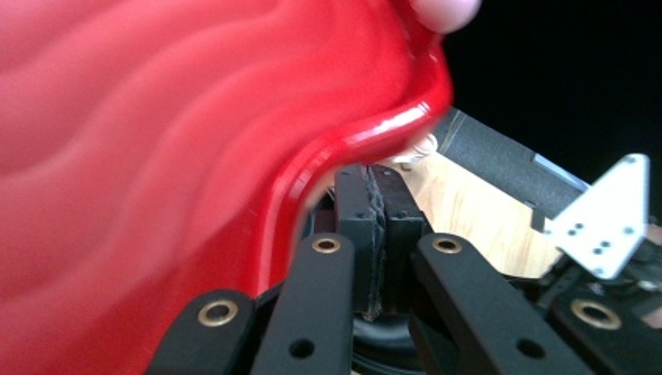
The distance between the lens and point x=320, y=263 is 0.07 m.
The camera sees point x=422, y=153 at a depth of 0.49 m.
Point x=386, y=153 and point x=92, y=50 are 0.11 m apart.
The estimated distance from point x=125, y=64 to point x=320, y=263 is 0.09 m.
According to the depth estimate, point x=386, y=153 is 0.15 m from the camera.
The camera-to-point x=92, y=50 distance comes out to 0.10 m.
